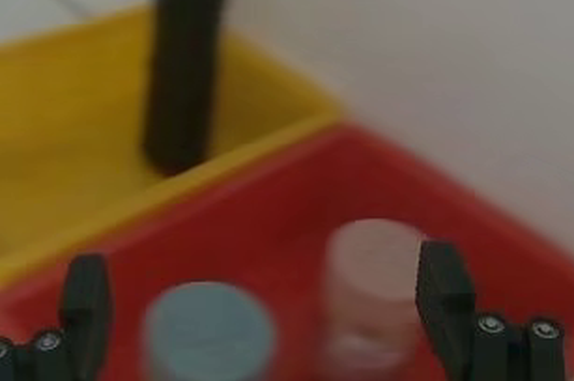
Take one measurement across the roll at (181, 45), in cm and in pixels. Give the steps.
Actual size: about 3.9 cm
Opposite edges: (153, 43), (220, 48)
Size in the image = sqrt((220 - 153)^2 + (48 - 43)^2) = 67 px
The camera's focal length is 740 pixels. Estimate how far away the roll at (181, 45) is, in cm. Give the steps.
Distance from the camera = focal length * actual size / size in the image = 740 * 3.9 / 67 = 43.1 cm
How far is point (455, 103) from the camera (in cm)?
39.6
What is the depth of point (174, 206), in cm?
36.6
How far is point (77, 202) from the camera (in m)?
0.458
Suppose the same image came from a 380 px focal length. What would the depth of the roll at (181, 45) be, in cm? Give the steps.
Distance from the camera = focal length * actual size / size in the image = 380 * 3.9 / 67 = 22.1 cm
